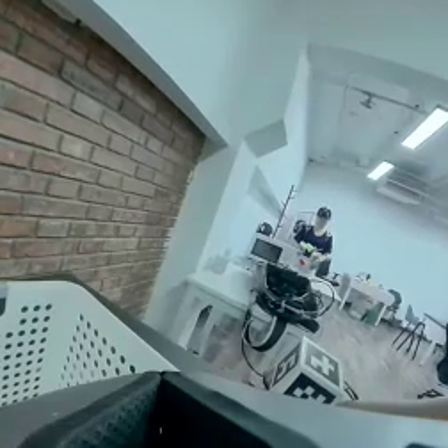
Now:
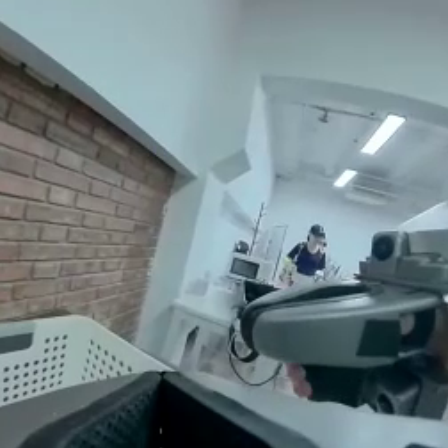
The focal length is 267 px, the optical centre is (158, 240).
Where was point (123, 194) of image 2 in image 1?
[145, 154]
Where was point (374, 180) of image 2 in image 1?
[409, 177]
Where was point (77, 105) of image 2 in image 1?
[100, 45]
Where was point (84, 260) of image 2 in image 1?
[96, 222]
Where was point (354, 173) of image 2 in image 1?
[390, 166]
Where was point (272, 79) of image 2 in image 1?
[320, 49]
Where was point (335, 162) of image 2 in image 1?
[371, 153]
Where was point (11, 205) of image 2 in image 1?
[16, 151]
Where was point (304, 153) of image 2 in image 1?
[341, 140]
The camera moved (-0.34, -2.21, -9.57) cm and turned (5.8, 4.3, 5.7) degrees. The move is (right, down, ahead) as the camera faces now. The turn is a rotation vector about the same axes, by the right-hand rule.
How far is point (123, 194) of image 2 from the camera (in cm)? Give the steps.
Same point in image 1: (145, 154)
Lens distortion: small
With the camera's turn undone = (145, 154) rotated by (-5.8, -4.3, -5.7) degrees = (118, 185)
Parallax in y = 185 - 194 = -9 px, too small to triangulate
Depth by eye: about 111.2 cm
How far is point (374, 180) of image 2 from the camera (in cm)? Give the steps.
Same point in image 1: (409, 177)
Lens distortion: too large to triangulate
Depth by eye: about 456.7 cm
